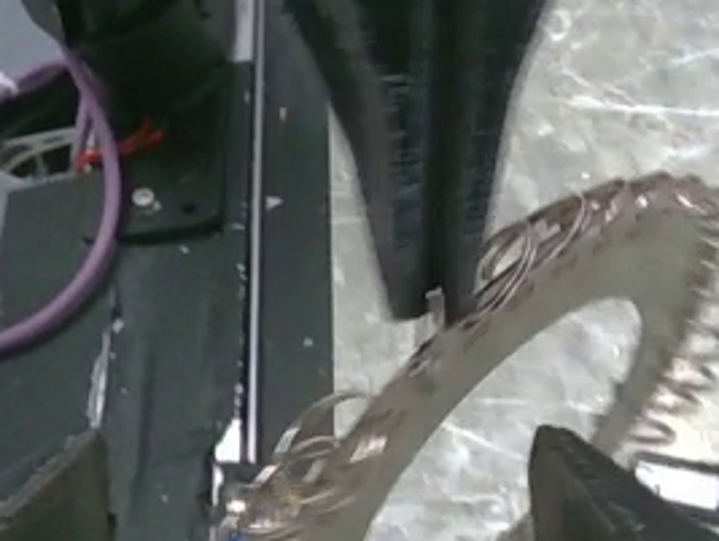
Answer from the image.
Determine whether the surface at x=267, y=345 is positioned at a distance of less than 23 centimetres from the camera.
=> no
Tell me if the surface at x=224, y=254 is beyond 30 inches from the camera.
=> no
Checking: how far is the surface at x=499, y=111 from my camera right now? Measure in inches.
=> 5.5 inches
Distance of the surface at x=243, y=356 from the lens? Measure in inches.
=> 18.1 inches
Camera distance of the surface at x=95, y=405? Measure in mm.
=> 450 millimetres
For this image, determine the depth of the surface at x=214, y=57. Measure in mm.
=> 548 millimetres
